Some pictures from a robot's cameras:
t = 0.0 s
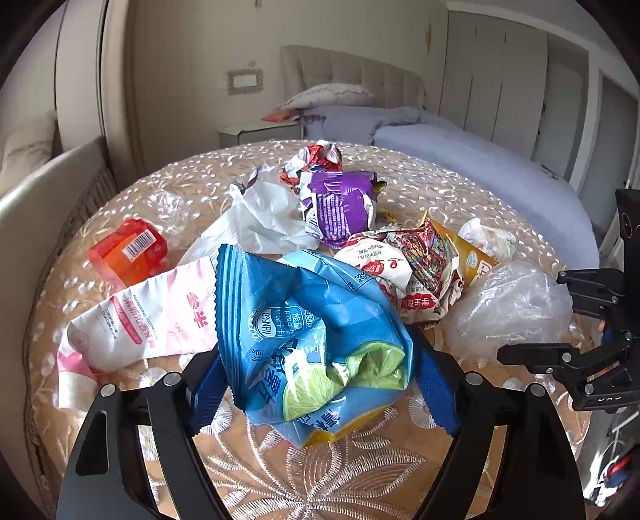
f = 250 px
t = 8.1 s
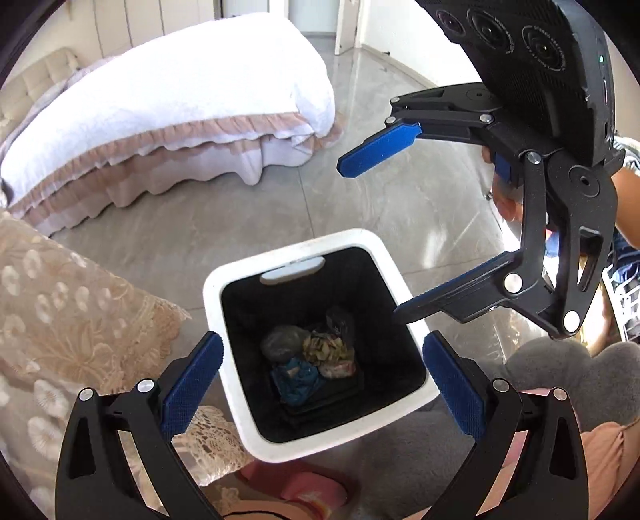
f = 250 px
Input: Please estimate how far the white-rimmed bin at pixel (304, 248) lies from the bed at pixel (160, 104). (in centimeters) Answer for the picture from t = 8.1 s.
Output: ~53.5 cm
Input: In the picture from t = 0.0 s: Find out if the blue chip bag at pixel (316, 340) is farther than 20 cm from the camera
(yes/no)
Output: no
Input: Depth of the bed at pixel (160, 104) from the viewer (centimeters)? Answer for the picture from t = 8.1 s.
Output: 39.5 cm from the camera.
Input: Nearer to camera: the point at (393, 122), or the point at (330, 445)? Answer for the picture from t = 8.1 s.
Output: It looks like the point at (393, 122) is nearer.
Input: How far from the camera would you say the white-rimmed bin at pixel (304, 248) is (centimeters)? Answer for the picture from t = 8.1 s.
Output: I'd say 26.7 cm.
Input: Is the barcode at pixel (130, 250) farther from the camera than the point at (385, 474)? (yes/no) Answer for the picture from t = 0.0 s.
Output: yes
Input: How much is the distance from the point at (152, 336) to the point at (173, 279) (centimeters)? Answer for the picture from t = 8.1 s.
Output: It's about 32.9 cm.
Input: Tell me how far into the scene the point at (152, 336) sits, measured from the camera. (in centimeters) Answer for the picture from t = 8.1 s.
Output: Around 26.7 cm.
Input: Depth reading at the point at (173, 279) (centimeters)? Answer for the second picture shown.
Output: Somewhere near 55.3 cm.
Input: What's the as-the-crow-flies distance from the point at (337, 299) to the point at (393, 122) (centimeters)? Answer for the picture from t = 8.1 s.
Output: About 32.9 cm apart.
